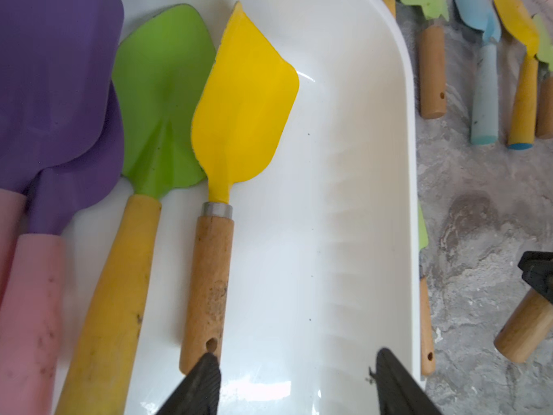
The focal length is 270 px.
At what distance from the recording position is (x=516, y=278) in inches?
12.38

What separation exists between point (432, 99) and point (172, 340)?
0.283 m

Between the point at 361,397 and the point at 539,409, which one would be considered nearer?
the point at 361,397

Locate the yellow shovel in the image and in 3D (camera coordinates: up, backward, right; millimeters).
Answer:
(244, 104), at (58, -166, -19)

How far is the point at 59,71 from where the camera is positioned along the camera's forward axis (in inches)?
5.46

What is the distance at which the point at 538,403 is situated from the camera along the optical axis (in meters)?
0.318

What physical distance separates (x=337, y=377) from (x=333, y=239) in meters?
0.090

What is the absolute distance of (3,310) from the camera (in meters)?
0.124

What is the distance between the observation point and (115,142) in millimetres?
146

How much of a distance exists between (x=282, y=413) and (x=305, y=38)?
23.7cm

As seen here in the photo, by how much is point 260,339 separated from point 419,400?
130 millimetres

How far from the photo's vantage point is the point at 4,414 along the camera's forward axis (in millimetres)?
113

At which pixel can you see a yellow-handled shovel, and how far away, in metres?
[164, 100], 0.166 metres

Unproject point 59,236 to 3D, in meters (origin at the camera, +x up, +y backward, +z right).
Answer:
(-0.013, -0.141, -0.104)

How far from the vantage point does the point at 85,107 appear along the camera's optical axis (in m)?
0.141

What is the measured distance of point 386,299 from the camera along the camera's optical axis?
0.162m

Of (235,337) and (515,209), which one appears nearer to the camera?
(235,337)

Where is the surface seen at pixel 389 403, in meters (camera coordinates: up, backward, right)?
(-0.054, -0.077, 0.033)

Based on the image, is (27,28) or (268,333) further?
(268,333)
